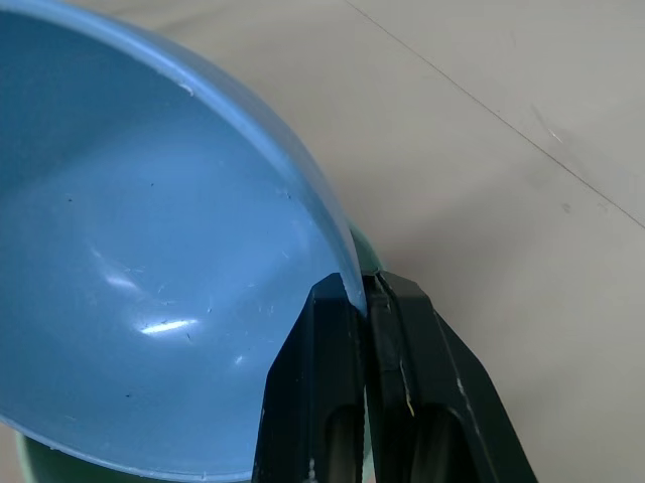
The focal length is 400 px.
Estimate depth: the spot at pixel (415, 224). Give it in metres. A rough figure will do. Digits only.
0.24
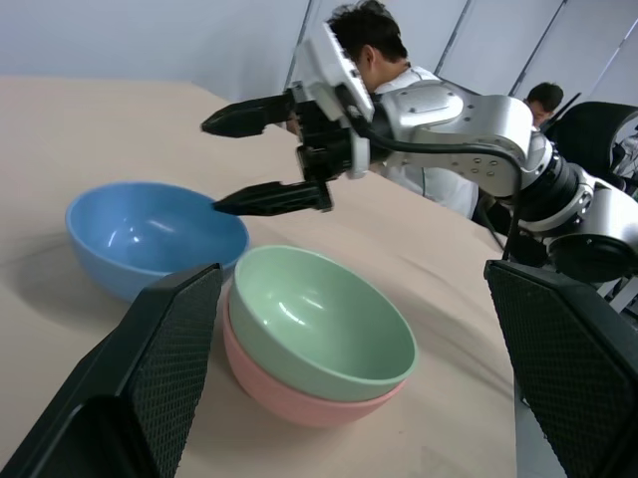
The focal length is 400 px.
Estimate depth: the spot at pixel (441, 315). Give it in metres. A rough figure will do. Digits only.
0.44
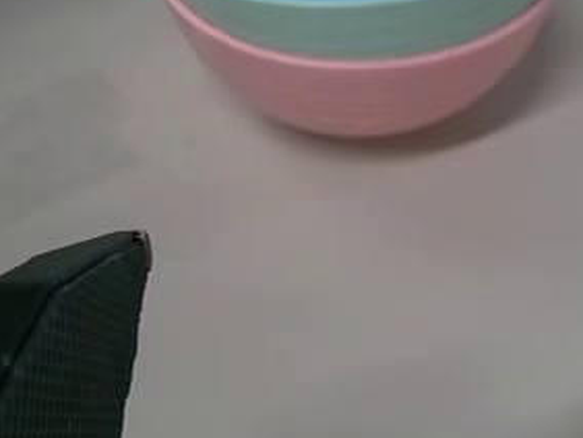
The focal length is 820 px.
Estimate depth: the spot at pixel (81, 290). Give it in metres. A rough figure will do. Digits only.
0.08
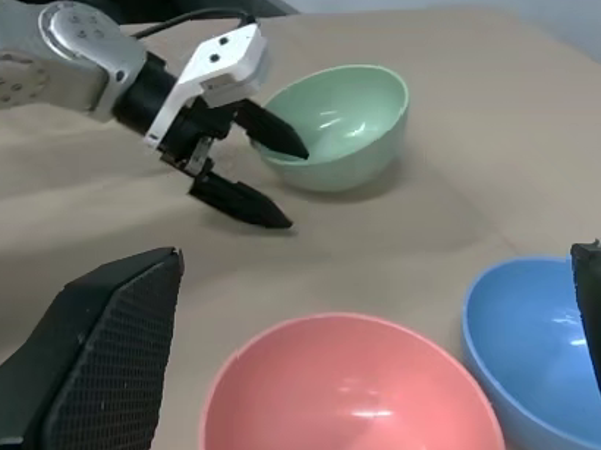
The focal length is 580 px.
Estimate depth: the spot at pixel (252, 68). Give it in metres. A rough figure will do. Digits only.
0.35
